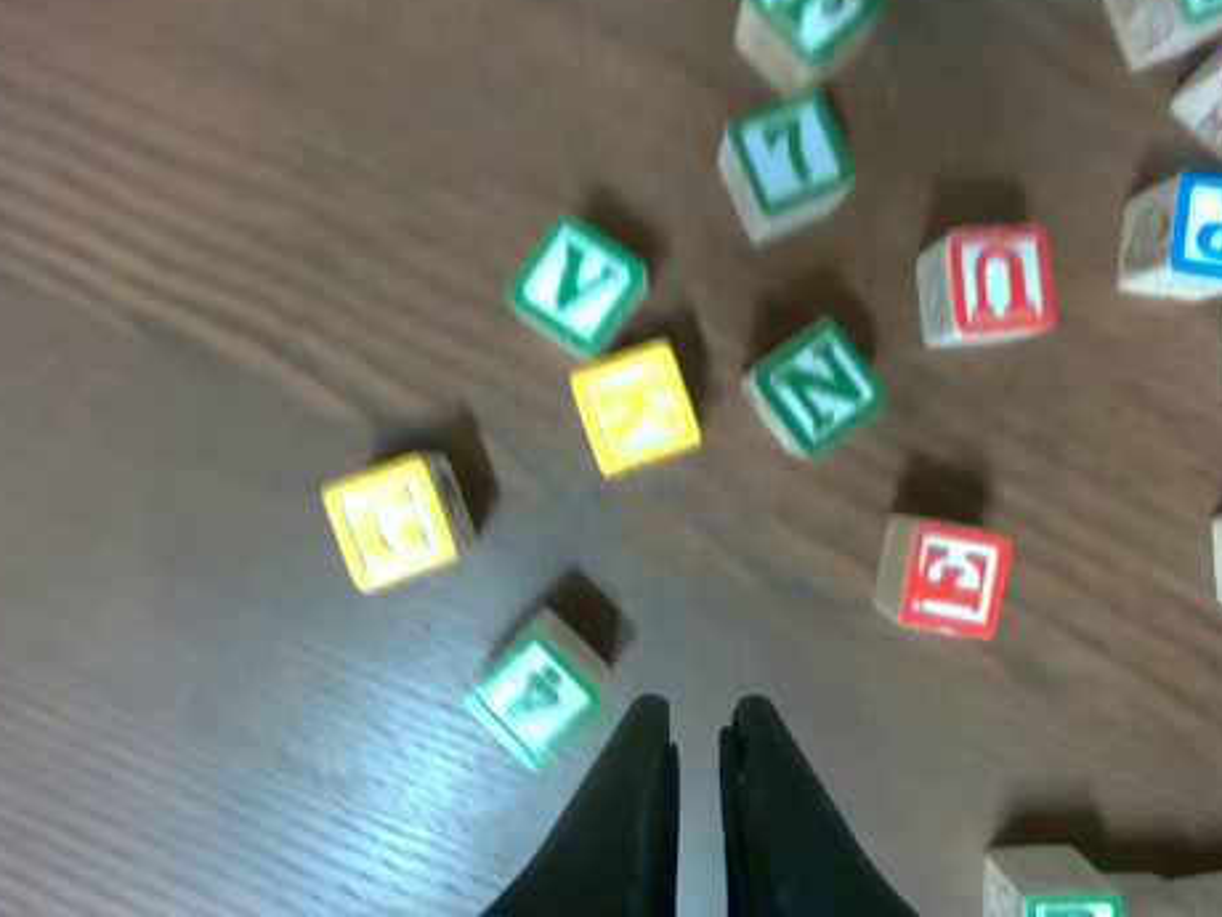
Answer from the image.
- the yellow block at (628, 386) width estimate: 3.0 centimeters
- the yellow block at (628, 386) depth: 24.4 centimeters
